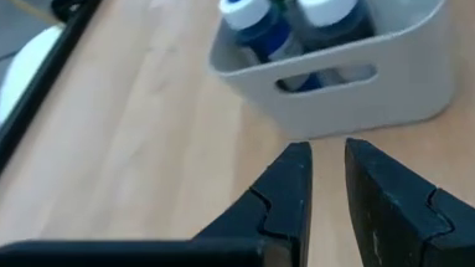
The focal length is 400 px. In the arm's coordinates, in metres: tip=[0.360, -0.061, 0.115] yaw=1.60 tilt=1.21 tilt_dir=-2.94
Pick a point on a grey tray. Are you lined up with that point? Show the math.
Grey tray: at (383, 88)
Where the gripper would land if lowered vertically: below the image
Offset right in the image ≈ 0.013 m
Offset up in the image ≈ 0.089 m
Image right, in the arm's axes = (cos(yaw), sin(yaw)) = (cos(1.60), sin(1.60)) = (-0.029, 1.000)
Image up, in the arm's axes = (-sin(yaw), cos(yaw)) = (-1.000, -0.029)
Move = offset right · image right + offset up · image up = 0.013 · (-0.029, 1.000) + 0.089 · (-1.000, -0.029) = (-0.089, 0.010) m
Goal = tip + move = (0.360, -0.061) + (-0.089, 0.010) = (0.271, -0.051) m
Length of the move = √((-0.089)² + 0.010²) = 0.090 m
Lined up (within 0.02 m)? 0.090 ≥ 0.02, so no
